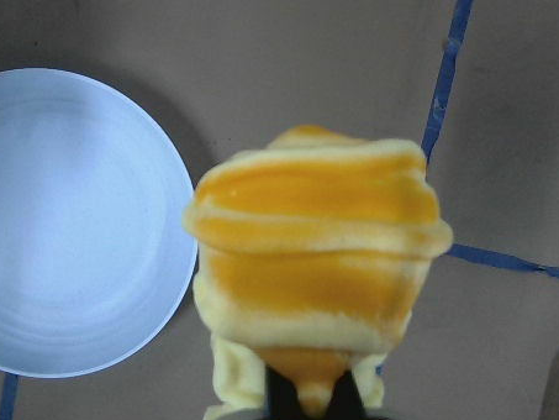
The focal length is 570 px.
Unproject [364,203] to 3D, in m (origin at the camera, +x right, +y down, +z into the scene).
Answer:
(0.023, -0.002, 0.155)

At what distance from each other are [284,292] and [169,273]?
24.6 centimetres

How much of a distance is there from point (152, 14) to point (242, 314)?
0.889 ft

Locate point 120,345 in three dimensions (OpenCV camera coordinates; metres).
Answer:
(-0.106, 0.090, 0.383)

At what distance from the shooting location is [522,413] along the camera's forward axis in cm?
40.9

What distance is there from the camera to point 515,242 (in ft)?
1.270

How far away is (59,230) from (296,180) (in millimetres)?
275

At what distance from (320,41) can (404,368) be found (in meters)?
0.229

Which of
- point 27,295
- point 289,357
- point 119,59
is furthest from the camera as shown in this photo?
point 27,295

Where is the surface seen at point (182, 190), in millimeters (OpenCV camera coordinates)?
(-63, -12, 369)

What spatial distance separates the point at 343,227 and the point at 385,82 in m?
0.240

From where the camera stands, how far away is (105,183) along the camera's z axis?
378 millimetres

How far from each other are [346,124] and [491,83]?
97 mm

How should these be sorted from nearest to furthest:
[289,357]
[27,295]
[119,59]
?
[289,357] < [119,59] < [27,295]

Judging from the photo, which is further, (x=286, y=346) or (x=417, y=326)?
(x=417, y=326)

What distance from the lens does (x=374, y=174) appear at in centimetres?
15.7

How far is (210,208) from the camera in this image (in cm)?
15.8

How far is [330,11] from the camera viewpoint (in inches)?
14.17

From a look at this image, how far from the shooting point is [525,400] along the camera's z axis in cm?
40.7

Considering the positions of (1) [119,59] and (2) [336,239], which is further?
(1) [119,59]

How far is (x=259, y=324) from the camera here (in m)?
0.149

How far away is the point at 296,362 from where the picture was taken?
0.145 metres

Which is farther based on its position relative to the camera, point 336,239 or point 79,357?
point 79,357
